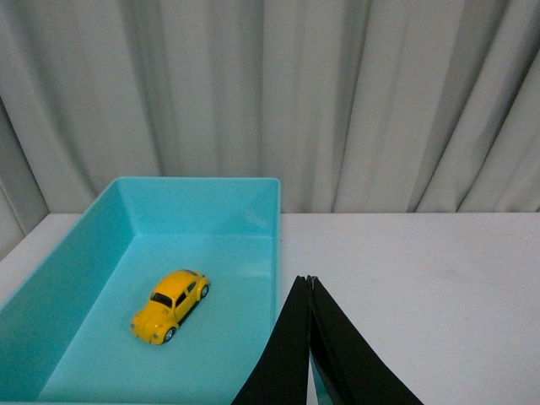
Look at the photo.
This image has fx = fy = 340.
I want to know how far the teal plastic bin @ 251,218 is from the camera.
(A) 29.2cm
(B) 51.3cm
B
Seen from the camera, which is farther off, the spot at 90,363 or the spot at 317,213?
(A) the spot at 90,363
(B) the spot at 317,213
B
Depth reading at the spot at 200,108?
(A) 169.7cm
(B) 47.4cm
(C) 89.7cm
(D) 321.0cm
B
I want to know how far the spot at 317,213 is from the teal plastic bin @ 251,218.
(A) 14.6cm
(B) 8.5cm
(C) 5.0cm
A
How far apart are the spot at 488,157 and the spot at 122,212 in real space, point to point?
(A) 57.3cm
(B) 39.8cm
A
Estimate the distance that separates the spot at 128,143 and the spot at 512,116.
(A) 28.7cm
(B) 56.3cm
B
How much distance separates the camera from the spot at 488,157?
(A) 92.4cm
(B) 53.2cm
B
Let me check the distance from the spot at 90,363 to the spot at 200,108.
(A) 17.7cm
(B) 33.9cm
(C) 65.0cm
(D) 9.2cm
B
